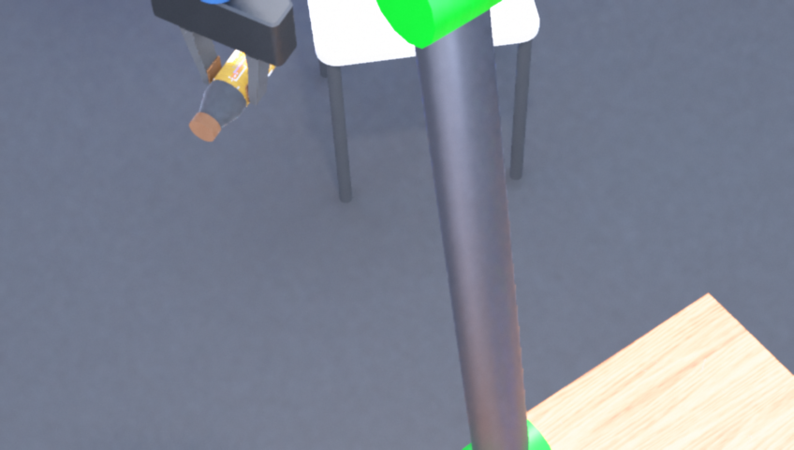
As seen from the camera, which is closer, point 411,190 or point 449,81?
point 449,81

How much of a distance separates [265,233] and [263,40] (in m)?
1.629

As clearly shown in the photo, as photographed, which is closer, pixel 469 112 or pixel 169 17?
pixel 469 112

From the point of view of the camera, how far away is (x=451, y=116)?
3.199ft

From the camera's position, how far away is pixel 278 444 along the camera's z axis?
8.442ft

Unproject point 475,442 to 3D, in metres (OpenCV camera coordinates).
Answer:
(0.076, 0.210, 1.293)

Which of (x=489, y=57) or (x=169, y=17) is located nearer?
(x=489, y=57)

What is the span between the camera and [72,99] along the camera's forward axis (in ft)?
10.278

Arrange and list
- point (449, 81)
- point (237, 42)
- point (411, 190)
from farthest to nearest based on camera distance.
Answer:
point (411, 190) → point (237, 42) → point (449, 81)

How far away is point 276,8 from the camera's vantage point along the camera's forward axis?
4.116 ft

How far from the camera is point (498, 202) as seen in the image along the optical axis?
1.052 m

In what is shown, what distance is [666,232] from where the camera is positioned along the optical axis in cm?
285.2

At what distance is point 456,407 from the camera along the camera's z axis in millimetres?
2611

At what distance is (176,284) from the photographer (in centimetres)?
280.6

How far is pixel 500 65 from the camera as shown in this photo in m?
3.161

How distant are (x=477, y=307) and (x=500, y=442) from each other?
0.201 metres

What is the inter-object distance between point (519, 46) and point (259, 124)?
72.2cm

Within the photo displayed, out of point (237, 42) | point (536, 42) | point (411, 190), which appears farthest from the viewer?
point (536, 42)

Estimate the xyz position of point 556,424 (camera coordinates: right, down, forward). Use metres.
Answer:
(0.185, 0.230, 1.543)

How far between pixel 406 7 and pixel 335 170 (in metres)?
2.086

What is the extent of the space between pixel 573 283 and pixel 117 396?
0.957 metres

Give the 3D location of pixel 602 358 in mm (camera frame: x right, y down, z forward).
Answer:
(411, 267, 2668)

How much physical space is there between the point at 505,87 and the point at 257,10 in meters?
1.906
